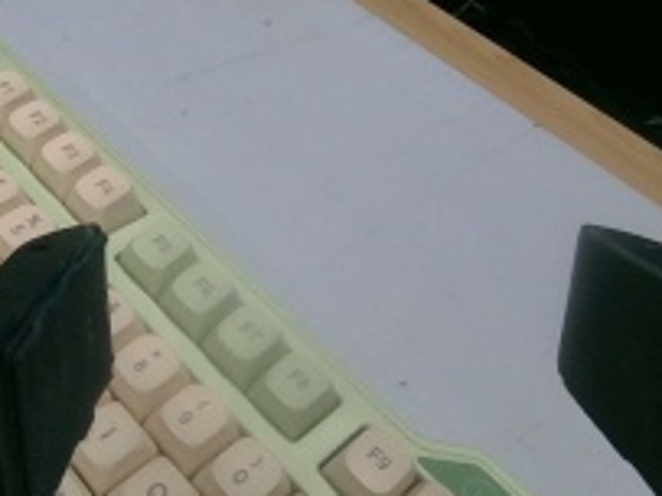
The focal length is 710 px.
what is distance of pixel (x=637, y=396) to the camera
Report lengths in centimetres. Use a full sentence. The distance from the camera to pixel (x=637, y=396) is 8.8 cm.
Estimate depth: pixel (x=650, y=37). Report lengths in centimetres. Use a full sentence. Pixel (x=650, y=37) sits 155.4 cm from the camera.
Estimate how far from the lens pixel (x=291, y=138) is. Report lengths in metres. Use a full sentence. Looking through the camera, pixel (x=291, y=138) is about 0.324 m away.
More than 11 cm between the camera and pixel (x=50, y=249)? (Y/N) N
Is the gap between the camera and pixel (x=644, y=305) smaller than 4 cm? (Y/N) N
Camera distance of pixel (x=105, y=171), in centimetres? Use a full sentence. From where the picture was taken, pixel (x=105, y=171) is about 21.6 cm away.
